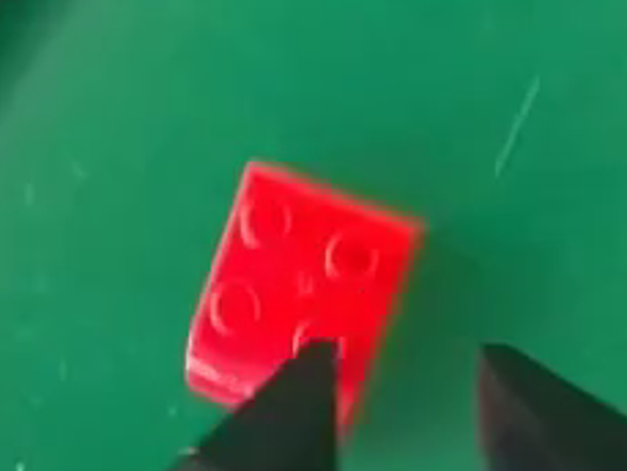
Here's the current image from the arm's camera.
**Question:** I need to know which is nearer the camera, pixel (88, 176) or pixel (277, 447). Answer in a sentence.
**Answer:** For pixel (88, 176) versus pixel (277, 447), closer to the camera is pixel (277, 447).

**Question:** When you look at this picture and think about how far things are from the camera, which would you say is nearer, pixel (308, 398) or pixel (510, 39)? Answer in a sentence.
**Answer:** Of pixel (308, 398) and pixel (510, 39), the camera is closer to pixel (308, 398).

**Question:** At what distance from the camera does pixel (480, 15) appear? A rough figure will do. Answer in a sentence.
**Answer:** In this image, the depth of pixel (480, 15) is roughly 17 cm.

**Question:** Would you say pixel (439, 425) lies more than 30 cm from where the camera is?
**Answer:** no

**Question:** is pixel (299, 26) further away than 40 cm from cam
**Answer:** no

